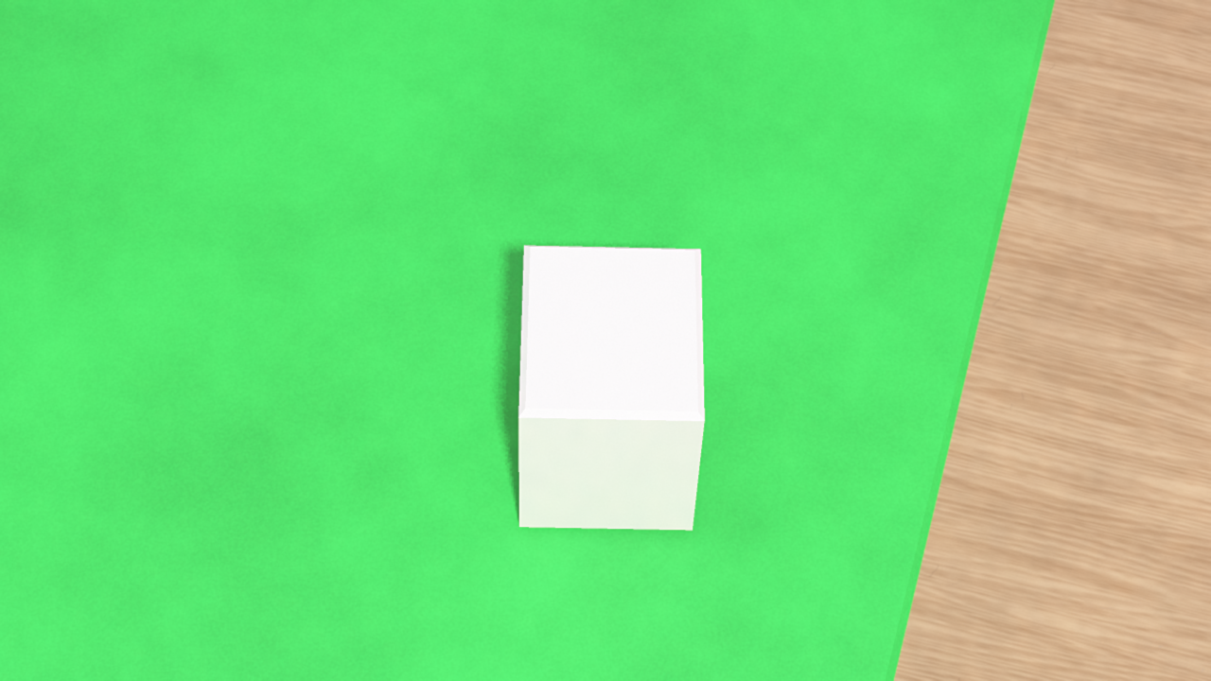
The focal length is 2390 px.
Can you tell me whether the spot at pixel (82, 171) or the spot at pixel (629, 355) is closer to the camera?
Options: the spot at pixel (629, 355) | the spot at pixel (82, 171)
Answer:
the spot at pixel (629, 355)
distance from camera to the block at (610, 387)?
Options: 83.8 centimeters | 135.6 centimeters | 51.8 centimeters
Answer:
51.8 centimeters
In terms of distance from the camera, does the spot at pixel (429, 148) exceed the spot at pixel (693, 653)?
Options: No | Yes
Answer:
Yes
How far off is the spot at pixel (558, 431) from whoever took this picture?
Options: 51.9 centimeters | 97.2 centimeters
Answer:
51.9 centimeters
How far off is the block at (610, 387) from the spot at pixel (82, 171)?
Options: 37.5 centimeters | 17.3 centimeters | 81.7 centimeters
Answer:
17.3 centimeters
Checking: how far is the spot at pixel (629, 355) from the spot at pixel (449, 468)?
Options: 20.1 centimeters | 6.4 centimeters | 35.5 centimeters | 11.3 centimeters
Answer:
6.4 centimeters
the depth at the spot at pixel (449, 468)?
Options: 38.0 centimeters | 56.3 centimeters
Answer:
56.3 centimeters
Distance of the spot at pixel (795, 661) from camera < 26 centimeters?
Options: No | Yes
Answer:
No
